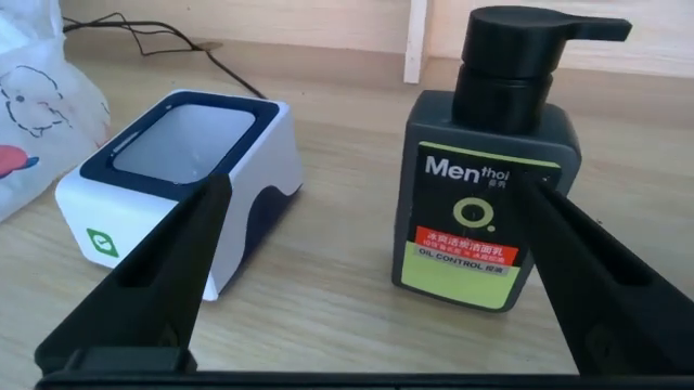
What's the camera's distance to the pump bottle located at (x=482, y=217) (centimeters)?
15.6
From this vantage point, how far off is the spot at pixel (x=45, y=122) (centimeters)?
26.9
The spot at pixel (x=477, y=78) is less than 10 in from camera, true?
yes
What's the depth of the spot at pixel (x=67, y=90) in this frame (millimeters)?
299
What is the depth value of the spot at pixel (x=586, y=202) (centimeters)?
26.3
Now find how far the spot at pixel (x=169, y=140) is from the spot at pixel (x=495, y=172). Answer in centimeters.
19.0
